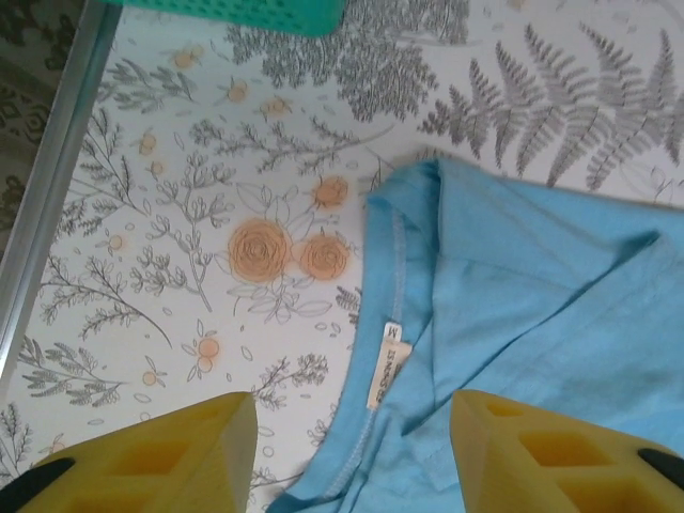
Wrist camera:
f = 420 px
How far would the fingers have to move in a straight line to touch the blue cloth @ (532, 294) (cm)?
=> roughly 16.4 centimeters
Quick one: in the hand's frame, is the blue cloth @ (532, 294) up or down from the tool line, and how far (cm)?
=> down 4.4 centimeters
